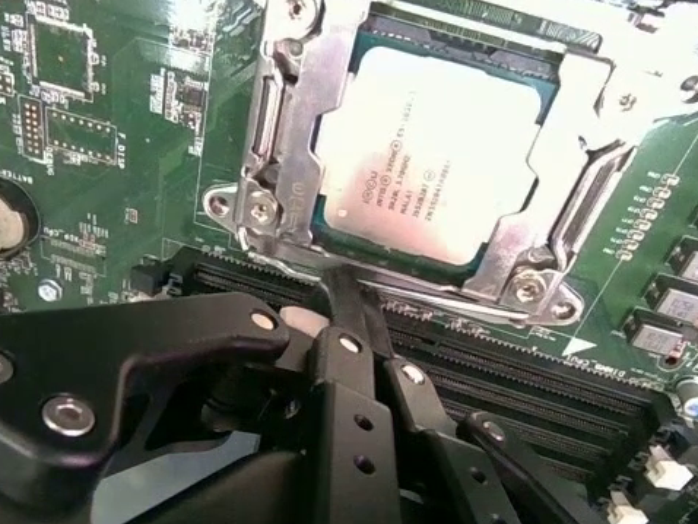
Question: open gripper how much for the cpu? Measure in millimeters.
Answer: 44 mm

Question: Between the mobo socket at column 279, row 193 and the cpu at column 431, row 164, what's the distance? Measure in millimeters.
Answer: 37 mm

